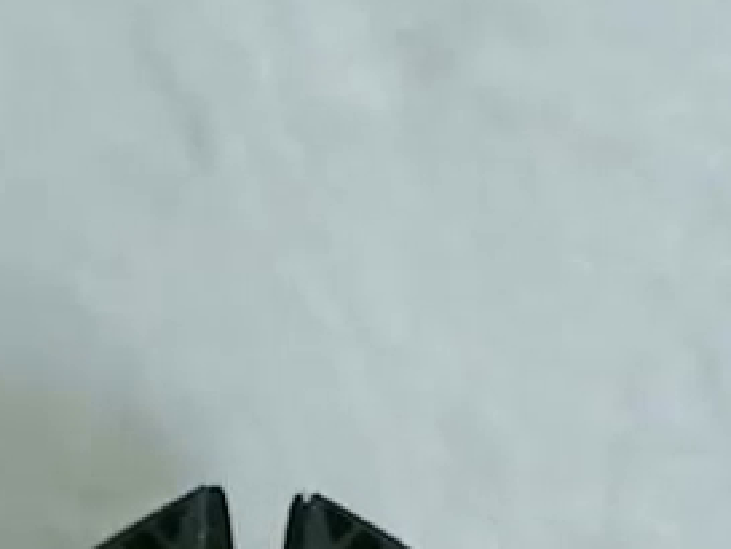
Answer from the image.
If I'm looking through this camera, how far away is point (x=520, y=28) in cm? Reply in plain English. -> Roughly 14.6cm.
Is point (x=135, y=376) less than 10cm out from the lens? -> nope
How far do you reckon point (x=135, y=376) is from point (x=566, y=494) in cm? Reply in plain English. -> Close to 5.4cm.
